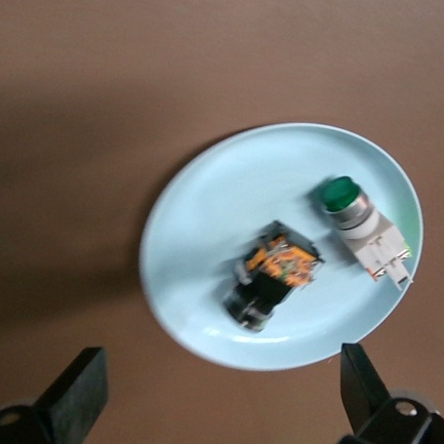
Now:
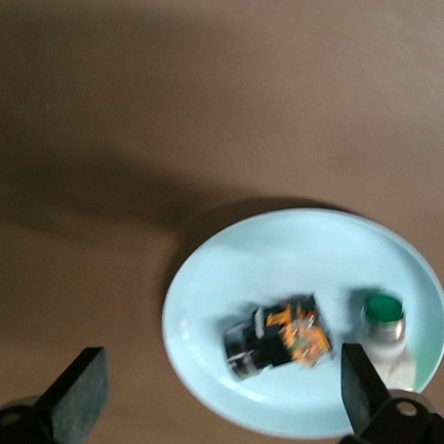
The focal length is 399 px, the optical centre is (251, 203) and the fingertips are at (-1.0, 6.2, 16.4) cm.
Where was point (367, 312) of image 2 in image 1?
[327, 205]
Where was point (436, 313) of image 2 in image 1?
[392, 170]
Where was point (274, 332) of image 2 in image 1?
[257, 271]
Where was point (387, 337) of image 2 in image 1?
[357, 217]
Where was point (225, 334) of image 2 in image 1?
[223, 302]
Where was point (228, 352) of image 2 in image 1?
[233, 314]
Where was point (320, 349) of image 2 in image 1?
[308, 261]
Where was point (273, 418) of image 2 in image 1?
[307, 348]
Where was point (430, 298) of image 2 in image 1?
[379, 161]
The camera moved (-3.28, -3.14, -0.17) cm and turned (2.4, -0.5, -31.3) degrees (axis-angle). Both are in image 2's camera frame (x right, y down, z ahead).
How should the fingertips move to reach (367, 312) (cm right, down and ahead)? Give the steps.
Match in image 1: (327, 205)
Lens distortion: small
Corrected for the turn = (327, 205) rotated by (-2.4, 0.5, 31.3) degrees = (314, 261)
Disparity in x = 314 − 367 = -53 px
Pixels from centre = 314 − 251 = 63 px
Depth = (focal length × move right − pixels from centre × move ahead) ÷ disparity = (399 × (-3.28) − 63 × (-0.17)) ÷ (-53) = (-1308.72 − (-10.71)) ÷ (-53) = -1298.01 ÷ (-53) = 24.5 cm
Right of the camera = (x − centre x) × depth ÷ focal length = (367 − 251) × 24.5 ÷ 399 = 7.1 cm
Down from the camera = (y − centre y) × depth ÷ focal length = (312 − 203) × 24.5 ÷ 399 = 6.7 cm
From the fingertips = (right, down, depth) − fingertips = (7.1, 6.7, 24.5) − (-1.0, 6.2, 16.4) = (8.1, 0.5, 8.1) cm
Would closing now pinch that exact spot? no
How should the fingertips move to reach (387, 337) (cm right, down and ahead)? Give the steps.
Match in image 1: (357, 217)
Lens distortion: small
Corrected for the turn = (357, 217) rotated by (-2.4, 0.5, 31.3) degrees = (334, 287)
Disparity in x = 334 − 387 = -53 px
Pixels from centre = 334 − 251 = 83 px
Depth = (focal length × move right − pixels from centre × move ahead) ÷ disparity = (399 × (-3.28) − 83 × (-0.17)) ÷ (-53) = (-1308.72 − (-14.11)) ÷ (-53) = -1294.61 ÷ (-53) = 24.4 cm
Right of the camera = (x − centre x) × depth ÷ focal length = (387 − 251) × 24.4 ÷ 399 = 8.3 cm
Down from the camera = (y − centre y) × depth ÷ focal length = (337 − 203) × 24.4 ÷ 399 = 8.2 cm
From the fingertips = (right, down, depth) − fingertips = (8.3, 8.2, 24.4) − (-1.0, 6.2, 16.4) = (9.3, 2.0, 8.0) cm
Would closing now pinch that exact spot? no
